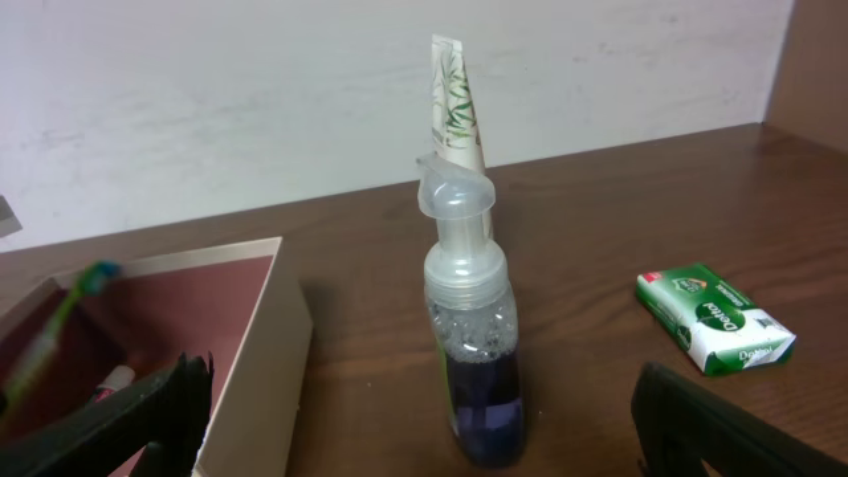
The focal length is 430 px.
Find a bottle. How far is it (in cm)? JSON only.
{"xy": [467, 280], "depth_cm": 19.3}
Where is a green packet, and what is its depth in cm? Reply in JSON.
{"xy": [732, 338], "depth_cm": 27.2}
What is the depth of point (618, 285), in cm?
37.2
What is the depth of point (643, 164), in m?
0.565
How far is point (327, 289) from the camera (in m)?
0.424
